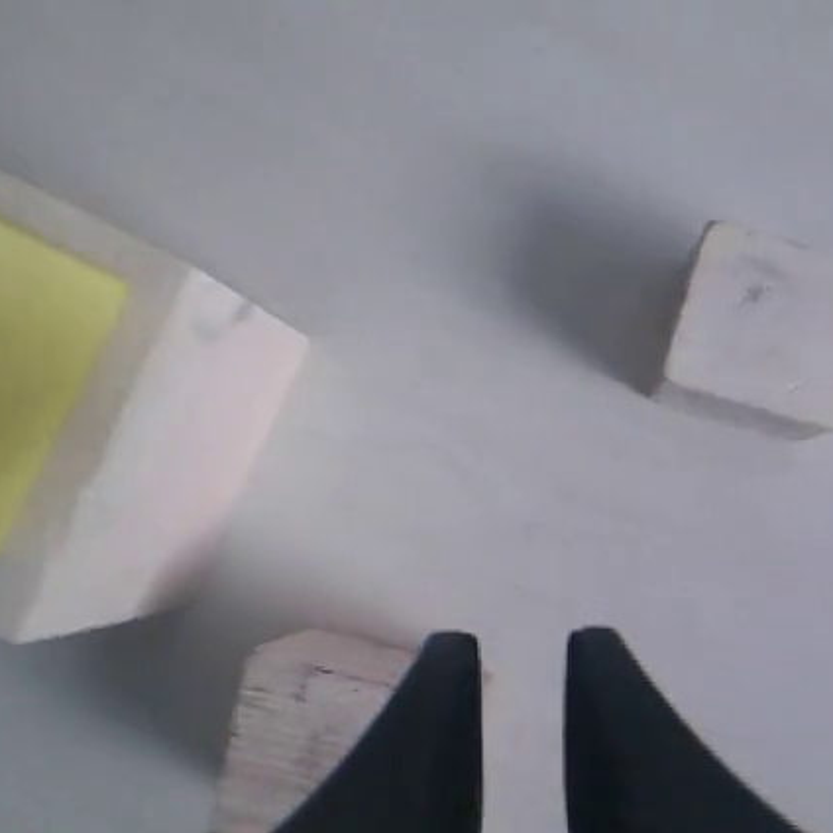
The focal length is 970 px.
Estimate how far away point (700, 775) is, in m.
0.08
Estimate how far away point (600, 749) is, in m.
0.09
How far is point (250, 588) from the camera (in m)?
0.27
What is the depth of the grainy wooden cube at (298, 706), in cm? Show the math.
Actual span ≈ 5.6 cm
Edges: (210, 828), (350, 636)
Apparent span = √((350 − 210)² + (828 − 636)²) = 238 px
Distance from the camera = focal length × actual span / apparent span = 970 × 5.6 / 238 = 22.8 cm
